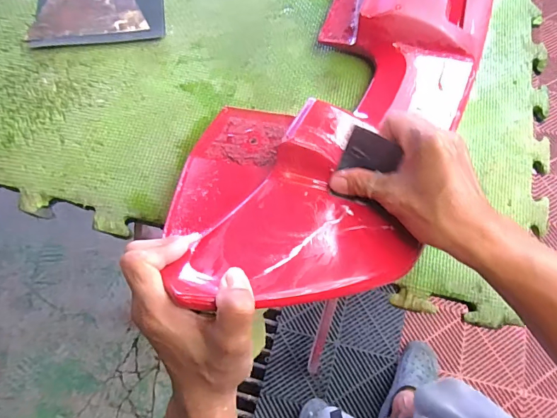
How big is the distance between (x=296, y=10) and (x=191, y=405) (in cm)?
46.9

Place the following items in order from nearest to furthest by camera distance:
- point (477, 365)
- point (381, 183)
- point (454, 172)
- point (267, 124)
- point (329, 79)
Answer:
point (454, 172), point (381, 183), point (267, 124), point (329, 79), point (477, 365)

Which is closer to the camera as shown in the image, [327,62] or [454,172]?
[454,172]

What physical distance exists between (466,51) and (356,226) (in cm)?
27.5

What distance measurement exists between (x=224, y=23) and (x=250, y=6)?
4.3cm

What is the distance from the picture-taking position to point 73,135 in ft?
1.467

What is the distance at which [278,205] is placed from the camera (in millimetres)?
348

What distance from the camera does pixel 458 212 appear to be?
299 millimetres

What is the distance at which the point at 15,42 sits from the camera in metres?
0.498

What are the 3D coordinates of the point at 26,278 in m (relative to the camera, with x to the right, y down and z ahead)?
(-0.789, 0.217, 1.323)

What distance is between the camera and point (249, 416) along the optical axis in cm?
118.8

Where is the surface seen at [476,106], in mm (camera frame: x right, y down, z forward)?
(240, -124, 472)

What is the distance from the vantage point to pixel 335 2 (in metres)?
0.516

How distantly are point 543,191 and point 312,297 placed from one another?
1449 millimetres

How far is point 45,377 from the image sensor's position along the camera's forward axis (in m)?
1.213

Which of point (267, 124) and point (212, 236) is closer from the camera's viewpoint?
point (212, 236)

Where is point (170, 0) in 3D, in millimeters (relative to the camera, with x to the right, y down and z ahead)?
(-139, -269, 531)

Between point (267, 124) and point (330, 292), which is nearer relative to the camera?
point (330, 292)

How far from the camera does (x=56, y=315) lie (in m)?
1.281

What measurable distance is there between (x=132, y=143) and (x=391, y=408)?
104.4 cm

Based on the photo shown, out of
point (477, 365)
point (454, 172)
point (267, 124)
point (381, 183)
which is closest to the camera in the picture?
point (454, 172)

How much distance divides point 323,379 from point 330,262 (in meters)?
1.020

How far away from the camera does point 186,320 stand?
28.2 cm
